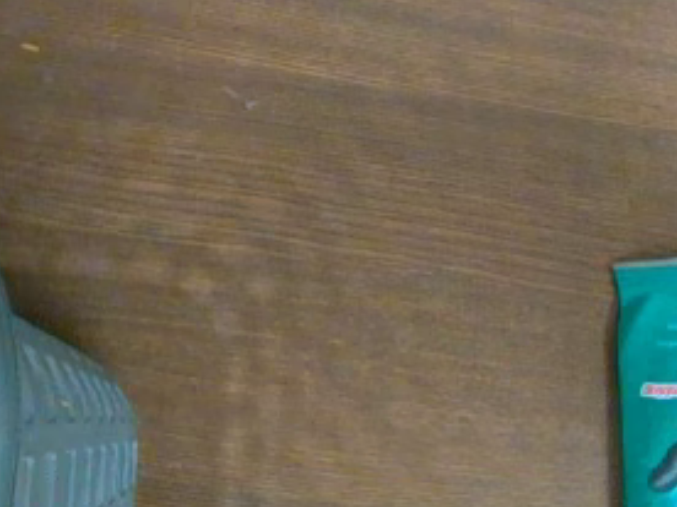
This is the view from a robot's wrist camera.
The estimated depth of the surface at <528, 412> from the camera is 42.8 centimeters.
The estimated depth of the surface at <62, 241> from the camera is 45.4 centimeters.
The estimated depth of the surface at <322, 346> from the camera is 43.9 centimeters.
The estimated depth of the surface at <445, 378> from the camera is 43.3 centimeters.
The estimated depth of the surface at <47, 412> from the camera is 24.6 centimeters.
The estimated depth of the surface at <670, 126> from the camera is 45.4 centimeters.
